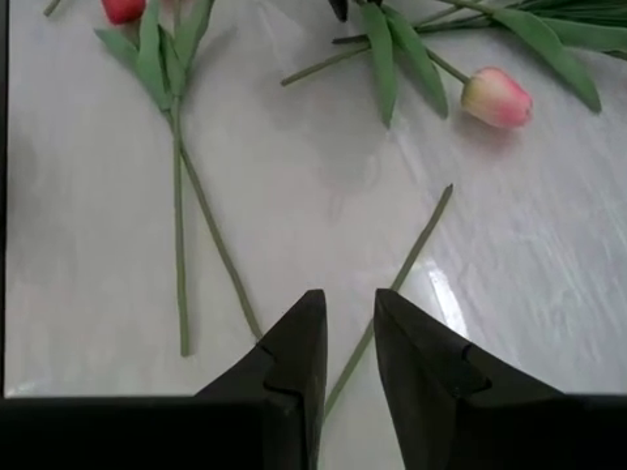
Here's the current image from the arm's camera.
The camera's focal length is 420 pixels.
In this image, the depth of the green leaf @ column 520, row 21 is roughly 0.299 m.
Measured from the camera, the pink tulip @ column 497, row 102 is 0.261 m away.
